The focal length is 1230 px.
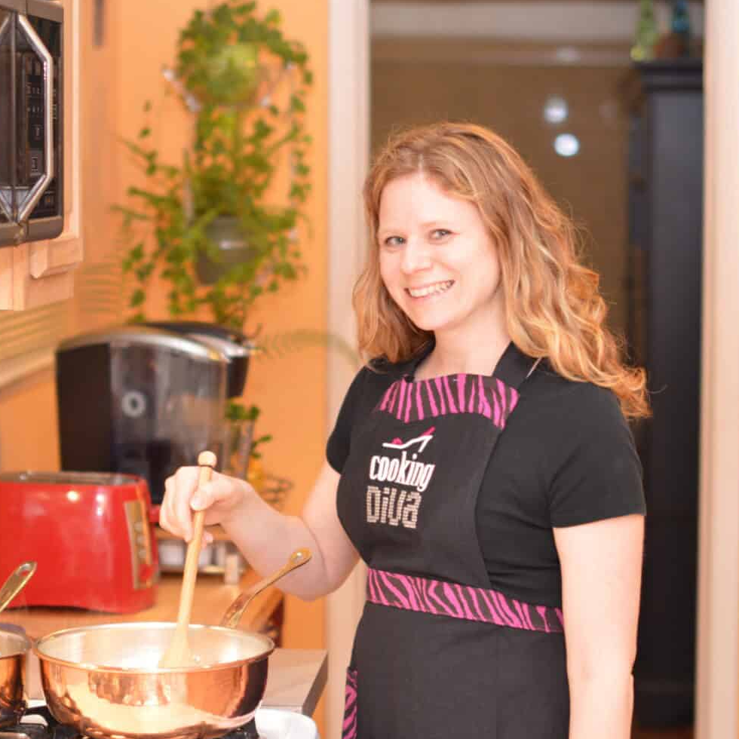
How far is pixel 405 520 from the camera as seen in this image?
4.83 feet

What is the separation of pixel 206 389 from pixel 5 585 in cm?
90

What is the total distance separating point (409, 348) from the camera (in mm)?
1704

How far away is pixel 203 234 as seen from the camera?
295 centimetres

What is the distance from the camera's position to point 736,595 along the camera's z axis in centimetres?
300

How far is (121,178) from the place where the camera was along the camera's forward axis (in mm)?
3078

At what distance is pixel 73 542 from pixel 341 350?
122 centimetres

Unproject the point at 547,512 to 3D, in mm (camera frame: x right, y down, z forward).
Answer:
(203, 164, 1407)

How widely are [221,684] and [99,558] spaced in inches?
30.0

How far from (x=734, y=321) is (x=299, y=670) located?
1680 mm

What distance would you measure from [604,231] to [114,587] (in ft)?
10.9

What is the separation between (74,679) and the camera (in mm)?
1191

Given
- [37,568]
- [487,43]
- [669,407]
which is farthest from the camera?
[487,43]

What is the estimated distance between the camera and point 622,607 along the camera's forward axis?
136 centimetres

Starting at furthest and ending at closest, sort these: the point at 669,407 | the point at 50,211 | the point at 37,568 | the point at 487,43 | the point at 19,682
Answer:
1. the point at 487,43
2. the point at 669,407
3. the point at 37,568
4. the point at 50,211
5. the point at 19,682

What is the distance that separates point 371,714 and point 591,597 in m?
0.34

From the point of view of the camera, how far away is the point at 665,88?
387cm

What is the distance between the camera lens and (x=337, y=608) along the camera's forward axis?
310 centimetres

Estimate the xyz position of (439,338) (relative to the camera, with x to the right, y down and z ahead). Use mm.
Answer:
(89, -39, 1576)

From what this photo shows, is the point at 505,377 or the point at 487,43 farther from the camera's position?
the point at 487,43

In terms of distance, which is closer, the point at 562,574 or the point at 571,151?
the point at 562,574

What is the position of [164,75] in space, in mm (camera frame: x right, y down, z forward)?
(-502, -722, 3021)

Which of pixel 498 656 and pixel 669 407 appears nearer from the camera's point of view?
pixel 498 656
